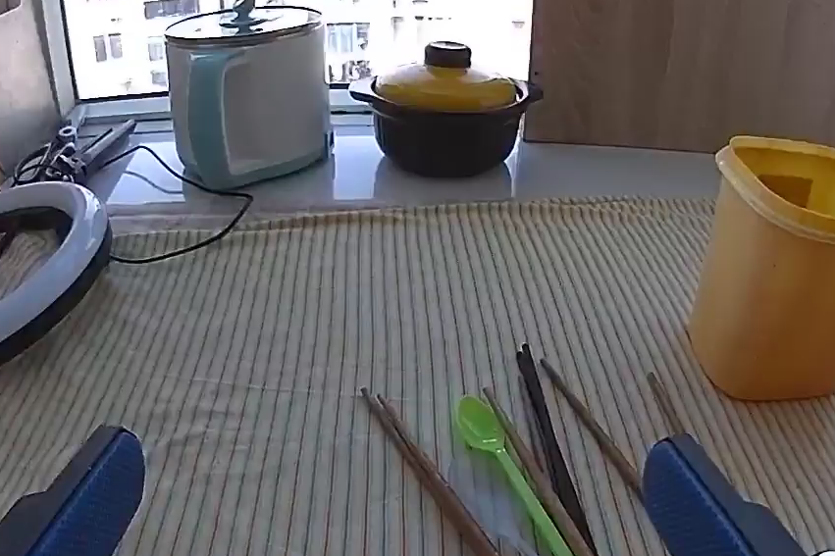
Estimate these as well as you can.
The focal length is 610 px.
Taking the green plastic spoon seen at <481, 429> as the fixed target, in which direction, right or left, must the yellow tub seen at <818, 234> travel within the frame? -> left
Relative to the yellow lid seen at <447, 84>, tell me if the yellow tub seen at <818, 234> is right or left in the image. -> right
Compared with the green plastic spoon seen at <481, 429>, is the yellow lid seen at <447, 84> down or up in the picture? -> up
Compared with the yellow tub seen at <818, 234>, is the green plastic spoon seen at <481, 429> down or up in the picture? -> down
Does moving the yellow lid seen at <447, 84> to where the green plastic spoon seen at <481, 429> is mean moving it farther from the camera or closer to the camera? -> closer
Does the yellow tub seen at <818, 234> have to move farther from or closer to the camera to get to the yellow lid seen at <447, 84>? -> farther
